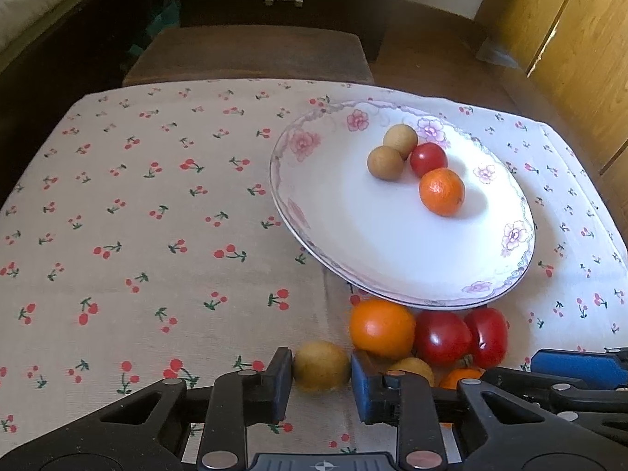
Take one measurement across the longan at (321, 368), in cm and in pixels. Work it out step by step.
Actual span ≈ 2.3 cm
Edge pixels: (321, 341), (321, 391)
Apparent span = 391 - 341 = 50 px
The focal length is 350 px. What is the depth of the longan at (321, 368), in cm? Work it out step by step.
Distance from the camera = focal length × actual span / apparent span = 350 × 2.3 / 50 = 16.1 cm
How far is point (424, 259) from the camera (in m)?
0.214
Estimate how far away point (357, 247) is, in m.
0.211
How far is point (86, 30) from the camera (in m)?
0.292
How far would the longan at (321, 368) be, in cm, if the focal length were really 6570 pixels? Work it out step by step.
Distance from the camera = focal length × actual span / apparent span = 6570 × 2.3 / 50 = 302.2 cm
